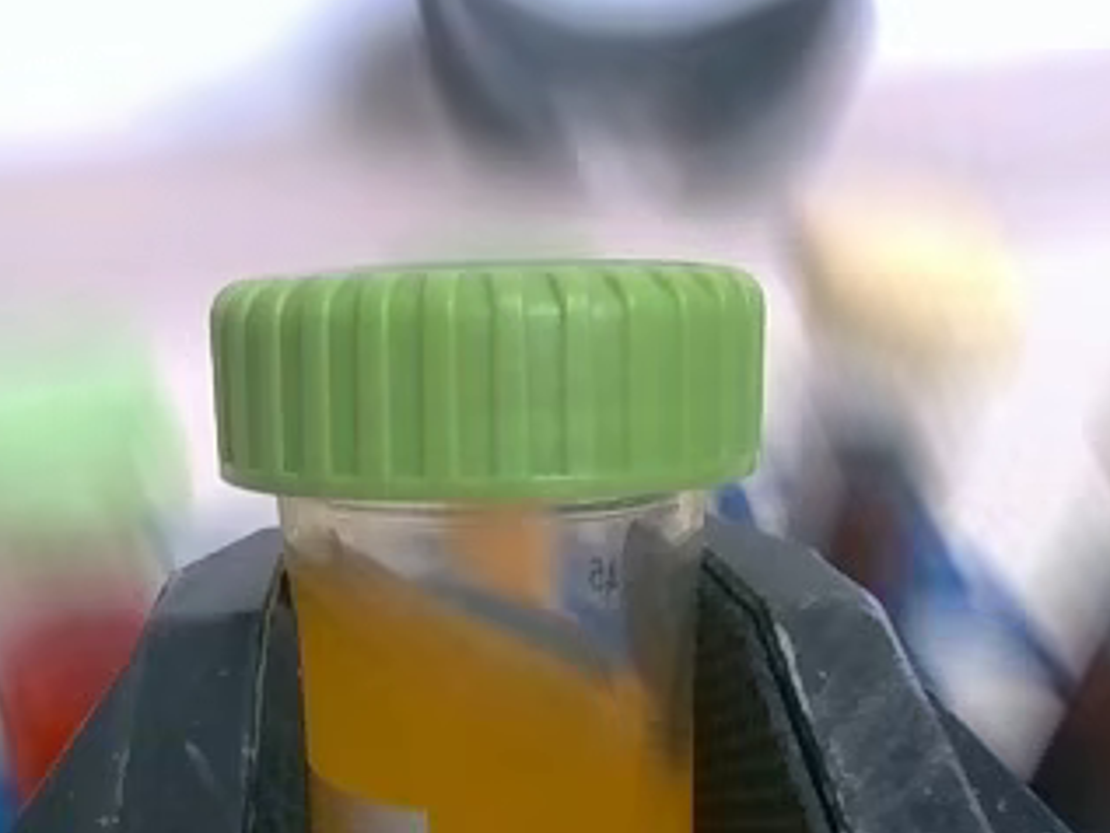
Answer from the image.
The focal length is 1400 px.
What would you say the width of the green cap located at (519,379) is?
12 millimeters

the depth at the green cap located at (519,379)?
70 millimeters

Along whichever side is longest, how long is the green cap located at (519,379)?
31 millimeters

